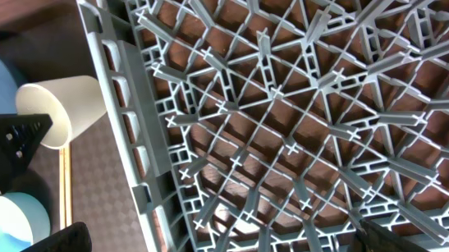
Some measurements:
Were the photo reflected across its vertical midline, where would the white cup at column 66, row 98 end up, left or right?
right
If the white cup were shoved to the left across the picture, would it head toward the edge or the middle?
the edge
